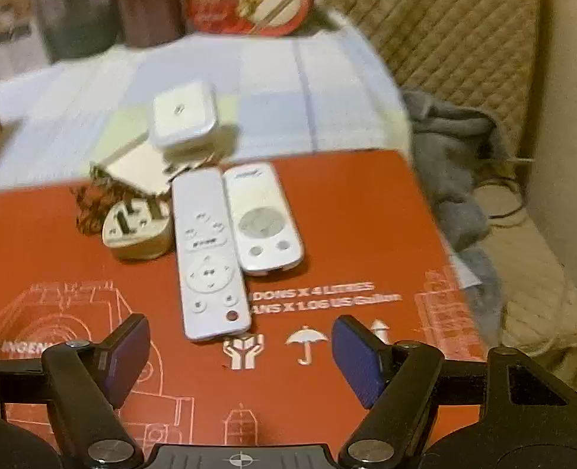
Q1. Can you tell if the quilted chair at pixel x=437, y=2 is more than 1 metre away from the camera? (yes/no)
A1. No

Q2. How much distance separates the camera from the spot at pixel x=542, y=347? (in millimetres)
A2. 583 millimetres

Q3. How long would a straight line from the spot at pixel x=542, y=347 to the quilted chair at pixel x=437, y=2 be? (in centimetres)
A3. 57.5 centimetres

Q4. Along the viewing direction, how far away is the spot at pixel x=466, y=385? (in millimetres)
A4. 86 millimetres

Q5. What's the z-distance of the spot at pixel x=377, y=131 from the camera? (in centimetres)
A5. 40.6 centimetres

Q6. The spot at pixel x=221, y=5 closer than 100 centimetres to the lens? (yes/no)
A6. Yes

